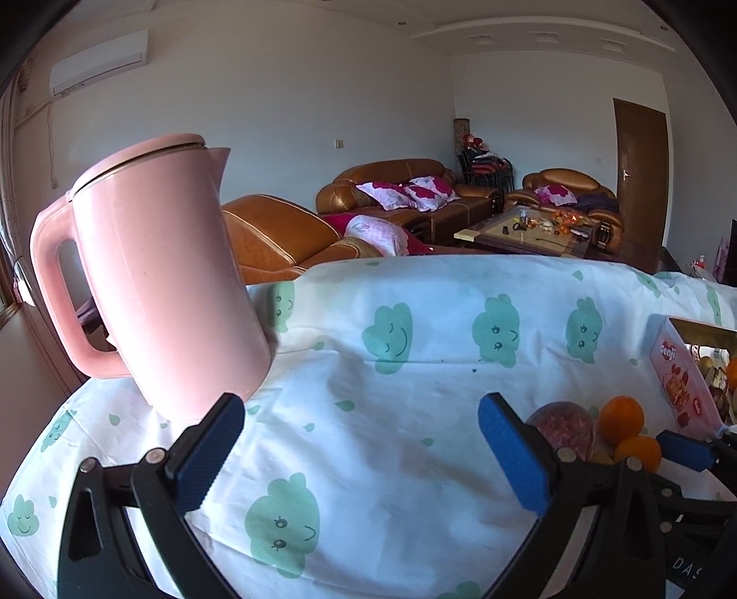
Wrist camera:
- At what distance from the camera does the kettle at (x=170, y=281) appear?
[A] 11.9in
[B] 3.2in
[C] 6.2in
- C
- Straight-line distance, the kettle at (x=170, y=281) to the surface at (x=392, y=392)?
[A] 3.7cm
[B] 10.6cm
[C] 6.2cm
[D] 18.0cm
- D
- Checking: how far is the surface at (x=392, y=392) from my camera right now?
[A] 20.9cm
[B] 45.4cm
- A
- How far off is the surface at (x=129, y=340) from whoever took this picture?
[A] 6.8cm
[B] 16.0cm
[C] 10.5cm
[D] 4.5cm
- B
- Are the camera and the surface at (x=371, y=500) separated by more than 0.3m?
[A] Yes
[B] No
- B
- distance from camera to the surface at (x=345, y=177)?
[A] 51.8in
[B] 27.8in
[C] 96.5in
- C
